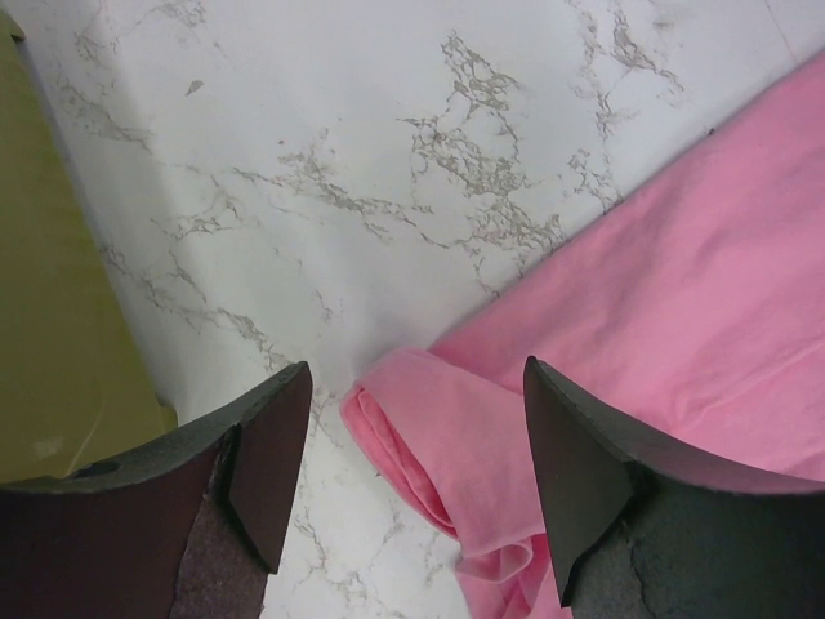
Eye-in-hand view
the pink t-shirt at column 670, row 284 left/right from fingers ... 5 inches to the right
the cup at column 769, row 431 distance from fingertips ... no cup in view
